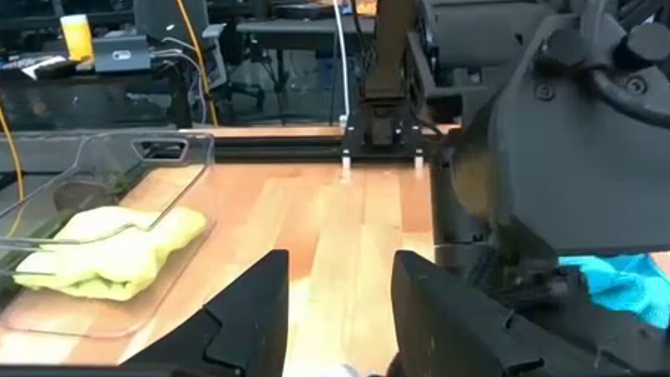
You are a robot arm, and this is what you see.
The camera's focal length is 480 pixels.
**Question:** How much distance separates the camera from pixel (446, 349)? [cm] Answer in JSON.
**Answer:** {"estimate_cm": 7.8}

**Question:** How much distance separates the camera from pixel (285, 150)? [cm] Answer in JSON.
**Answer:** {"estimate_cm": 78.5}

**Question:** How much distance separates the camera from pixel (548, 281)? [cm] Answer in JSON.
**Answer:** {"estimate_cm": 20.3}

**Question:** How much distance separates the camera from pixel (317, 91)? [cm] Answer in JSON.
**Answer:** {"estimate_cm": 347.2}

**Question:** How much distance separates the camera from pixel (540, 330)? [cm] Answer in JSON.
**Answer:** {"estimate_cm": 7.0}

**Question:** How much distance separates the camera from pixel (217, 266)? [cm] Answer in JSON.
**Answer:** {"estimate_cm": 50.6}

